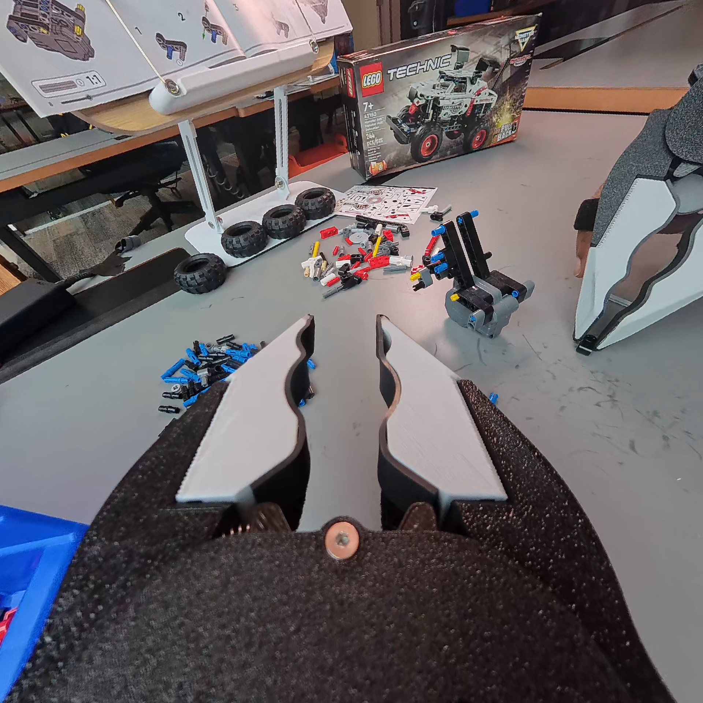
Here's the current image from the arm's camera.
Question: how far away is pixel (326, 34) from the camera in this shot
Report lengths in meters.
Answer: around 0.363 meters

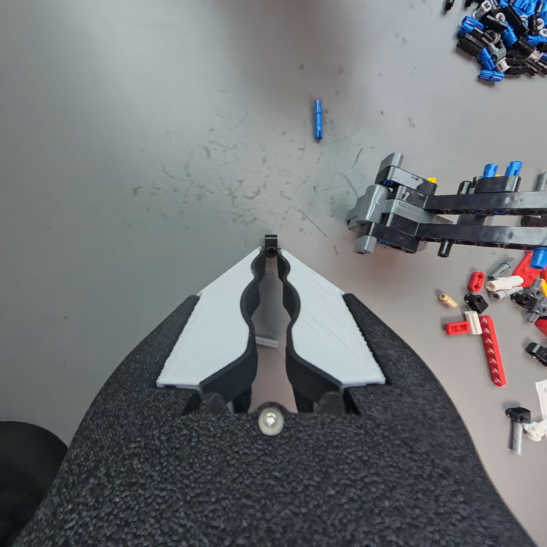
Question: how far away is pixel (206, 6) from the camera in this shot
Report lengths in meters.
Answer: around 0.145 meters

